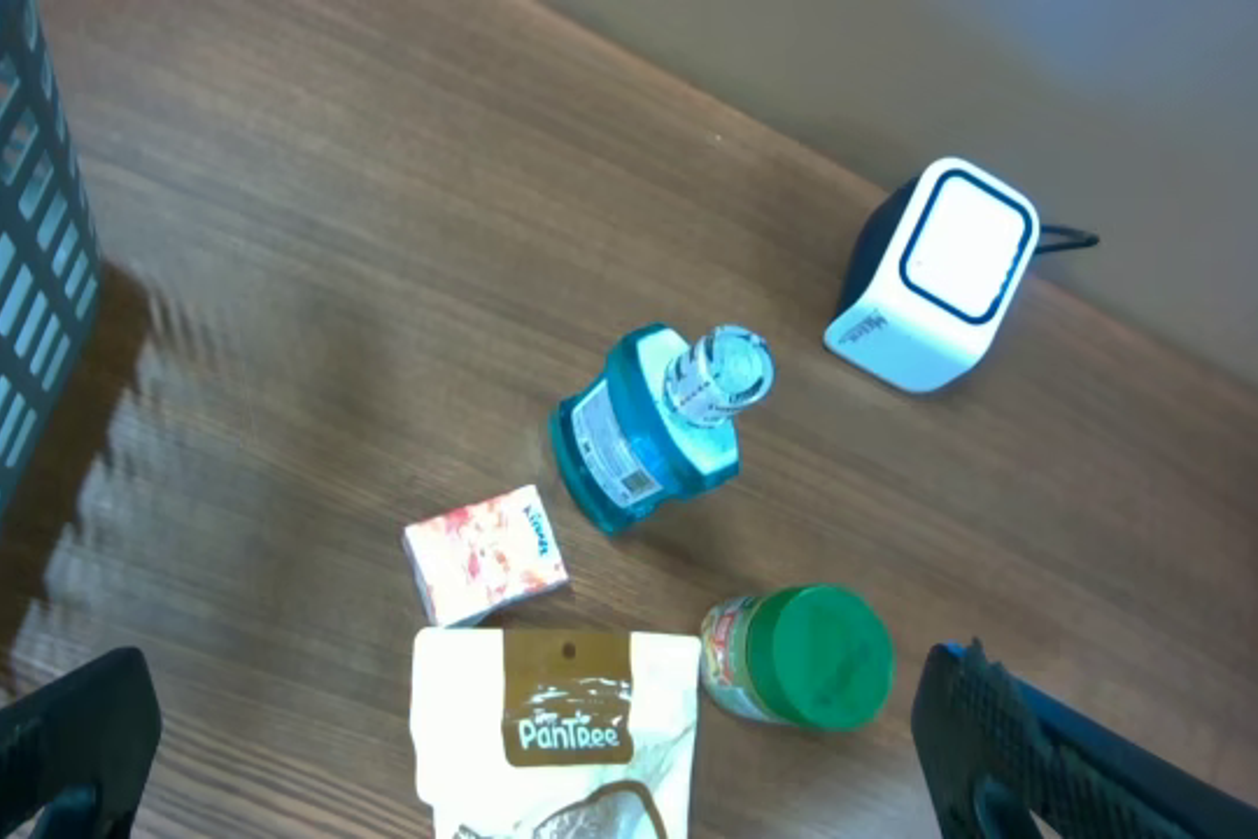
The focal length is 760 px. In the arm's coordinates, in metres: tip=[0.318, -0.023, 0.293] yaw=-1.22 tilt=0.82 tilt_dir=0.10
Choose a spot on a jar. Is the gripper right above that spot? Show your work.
Jar: pixel (800, 653)
Going straight down, the gripper lands at: (375, 679)
Gap right in the image ~ 0.187 m
Gap up in the image ~ 0.014 m
Image right, in the arm's axes = (cos(yaw), sin(yaw)) = (cos(-1.22), sin(-1.22)) = (0.344, -0.939)
Image up, in the arm's axes = (-sin(yaw), cos(yaw)) = (0.939, 0.344)
Move = gap right * image right + gap up * image up = 0.187 * (0.344, -0.939) + 0.014 * (0.939, 0.344) = (0.077, -0.171) m
Goal = tip + move = (0.318, -0.023) + (0.077, -0.171) = (0.395, -0.194) m
Length of the move = sqrt(0.077**2 + (-0.171)**2) = 0.188 m
Lined up (within 0.02 m)? 0.188 >= 0.02, so no
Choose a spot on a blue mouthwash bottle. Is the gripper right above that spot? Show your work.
Blue mouthwash bottle: pixel (644, 427)
Going straight down, the gripper lands at: (375, 679)
Gap right in the image ~ 0.095 m
Gap up in the image ~ 0.103 m
Image right, in the arm's axes = (cos(yaw), sin(yaw)) = (cos(-1.22), sin(-1.22)) = (0.344, -0.939)
Image up, in the arm's axes = (-sin(yaw), cos(yaw)) = (0.939, 0.344)
Move = gap right * image right + gap up * image up = 0.095 * (0.344, -0.939) + 0.103 * (0.939, 0.344) = (0.129, -0.054) m
Goal = tip + move = (0.318, -0.023) + (0.129, -0.054) = (0.447, -0.077) m
Length of the move = sqrt(0.129**2 + (-0.054)**2) = 0.140 m
Lined up (within 0.02 m)? 0.140 >= 0.02, so no
